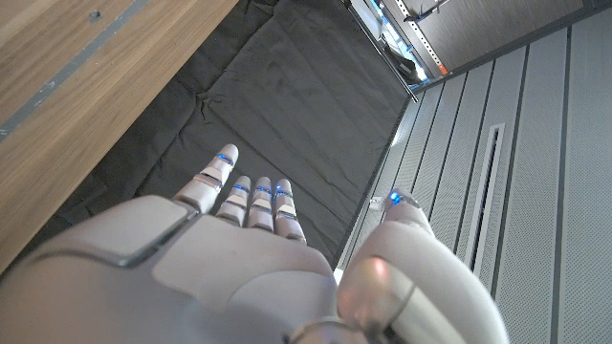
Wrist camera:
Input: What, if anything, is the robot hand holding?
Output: The robot hand does not appear to be holding anything.
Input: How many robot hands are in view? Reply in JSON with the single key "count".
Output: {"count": 1}
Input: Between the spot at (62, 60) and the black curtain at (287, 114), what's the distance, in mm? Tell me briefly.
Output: roughly 623 mm
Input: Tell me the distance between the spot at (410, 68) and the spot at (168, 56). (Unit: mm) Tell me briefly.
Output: About 2265 mm apart.
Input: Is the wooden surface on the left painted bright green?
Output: No, it is a natural brown wood colour.
